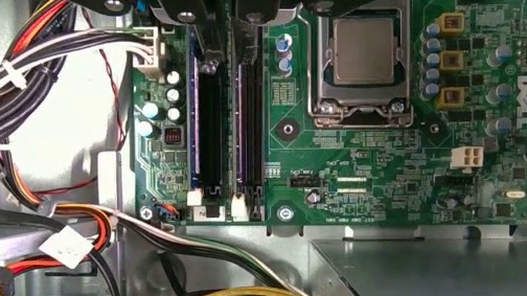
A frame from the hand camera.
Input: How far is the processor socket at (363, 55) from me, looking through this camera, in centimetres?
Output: 20.5
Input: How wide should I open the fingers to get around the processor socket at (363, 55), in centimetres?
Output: 3.1
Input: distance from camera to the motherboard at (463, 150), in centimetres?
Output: 20.2
